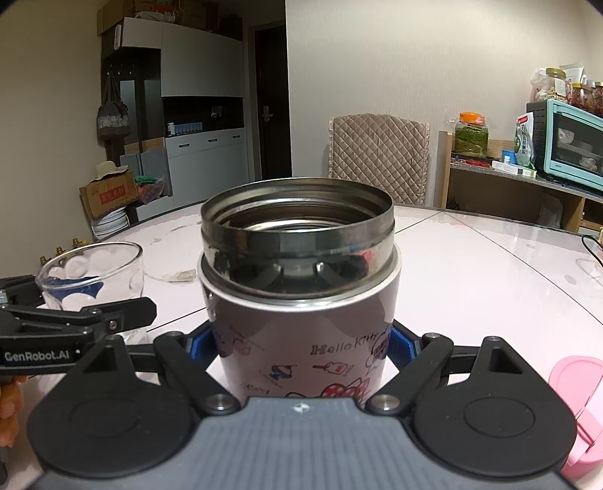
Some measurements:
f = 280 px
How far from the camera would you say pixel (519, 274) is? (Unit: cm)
28.5
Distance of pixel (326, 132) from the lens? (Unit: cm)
128.2
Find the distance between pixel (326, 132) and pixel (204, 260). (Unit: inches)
52.7
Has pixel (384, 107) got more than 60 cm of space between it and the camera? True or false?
true
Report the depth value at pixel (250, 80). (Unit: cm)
267.2
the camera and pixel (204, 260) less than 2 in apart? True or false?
false
